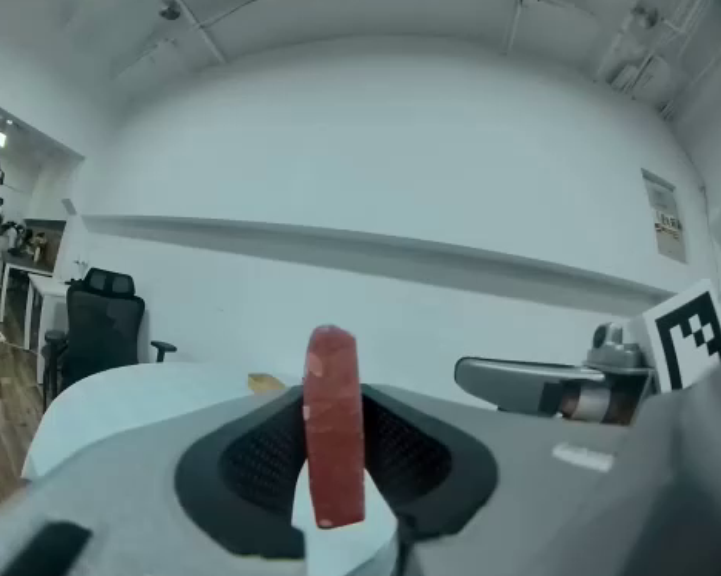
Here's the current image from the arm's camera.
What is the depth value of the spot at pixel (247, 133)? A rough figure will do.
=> 1.17 m
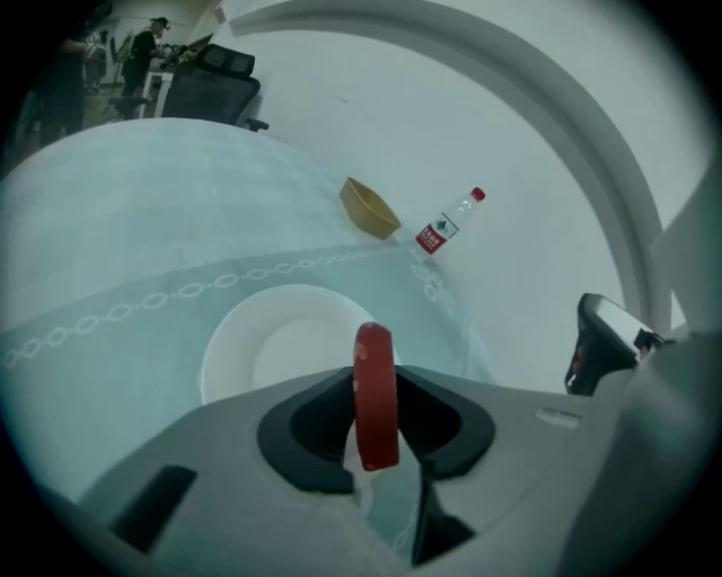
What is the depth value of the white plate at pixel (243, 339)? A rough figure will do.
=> 0.10 m
